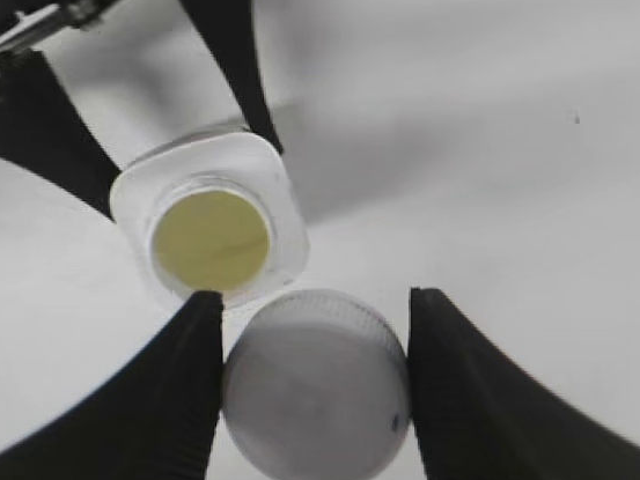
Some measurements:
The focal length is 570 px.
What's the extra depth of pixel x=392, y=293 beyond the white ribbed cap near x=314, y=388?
174 millimeters
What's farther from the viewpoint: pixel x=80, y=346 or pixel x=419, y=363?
Pixel x=80, y=346
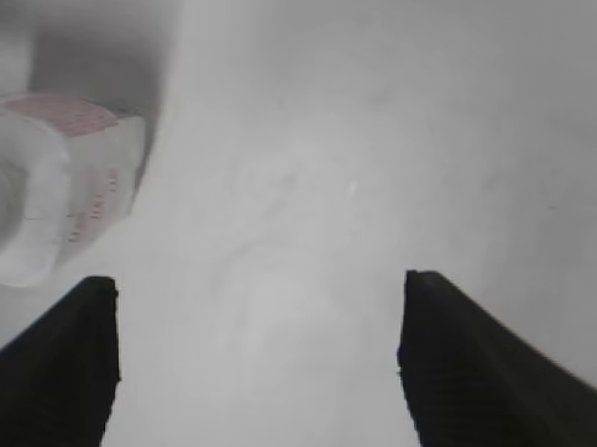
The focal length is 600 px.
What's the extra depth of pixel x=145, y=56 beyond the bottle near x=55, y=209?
73 millimeters
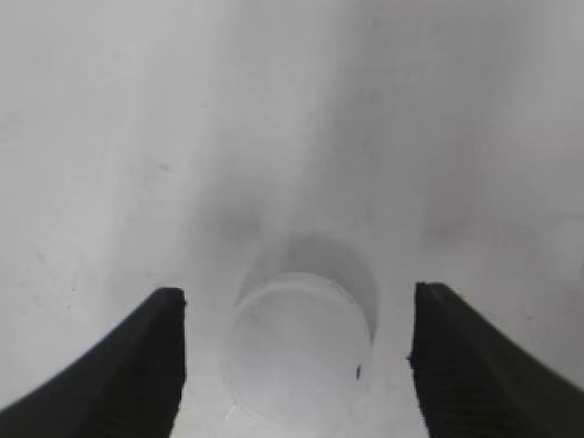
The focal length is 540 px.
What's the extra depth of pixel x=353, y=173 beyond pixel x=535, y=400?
60 millimeters
